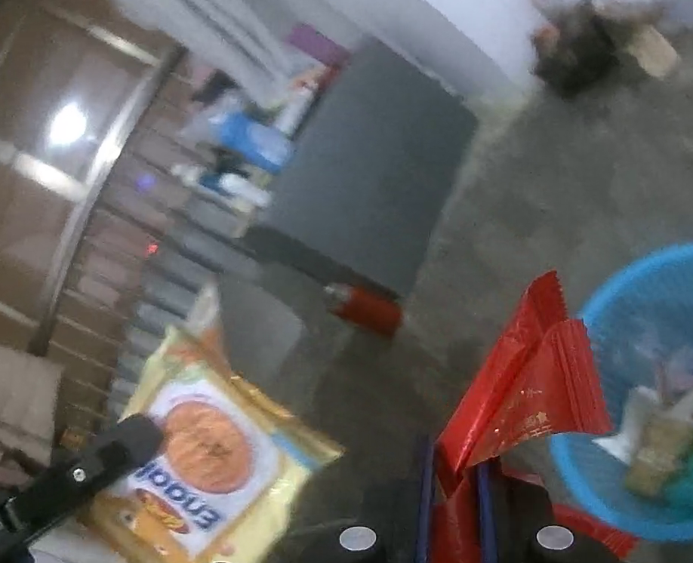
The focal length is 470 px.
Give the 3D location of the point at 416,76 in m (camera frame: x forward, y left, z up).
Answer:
(1.115, -0.153, 0.530)

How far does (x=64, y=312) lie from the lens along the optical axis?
2.28 m

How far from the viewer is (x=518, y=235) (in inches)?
34.25

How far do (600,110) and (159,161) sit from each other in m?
2.10

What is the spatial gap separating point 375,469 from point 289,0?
4.324 ft

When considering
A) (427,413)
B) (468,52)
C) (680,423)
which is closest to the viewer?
(680,423)

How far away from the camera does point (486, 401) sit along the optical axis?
106mm

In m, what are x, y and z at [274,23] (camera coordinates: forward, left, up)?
(1.240, 0.257, 0.769)

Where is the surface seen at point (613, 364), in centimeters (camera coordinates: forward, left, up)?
(40.2, -26.2, -7.9)

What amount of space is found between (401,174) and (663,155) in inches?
24.19

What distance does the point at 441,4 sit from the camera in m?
0.97

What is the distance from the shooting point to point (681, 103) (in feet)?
2.09

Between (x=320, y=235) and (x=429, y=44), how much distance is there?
59.5 cm

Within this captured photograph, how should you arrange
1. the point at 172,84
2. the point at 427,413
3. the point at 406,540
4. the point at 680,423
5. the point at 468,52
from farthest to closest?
the point at 172,84
the point at 468,52
the point at 427,413
the point at 680,423
the point at 406,540

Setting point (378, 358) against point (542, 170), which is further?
point (378, 358)

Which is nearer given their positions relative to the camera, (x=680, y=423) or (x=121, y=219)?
(x=680, y=423)

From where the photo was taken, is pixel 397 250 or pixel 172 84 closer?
pixel 397 250

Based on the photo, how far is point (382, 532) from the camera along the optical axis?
8.8cm

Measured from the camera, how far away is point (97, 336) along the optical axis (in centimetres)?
237.0

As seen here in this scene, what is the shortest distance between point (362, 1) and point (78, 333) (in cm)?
220.8

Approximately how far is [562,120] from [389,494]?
39.87 inches

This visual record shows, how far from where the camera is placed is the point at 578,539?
71mm

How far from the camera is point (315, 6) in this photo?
4.213 ft
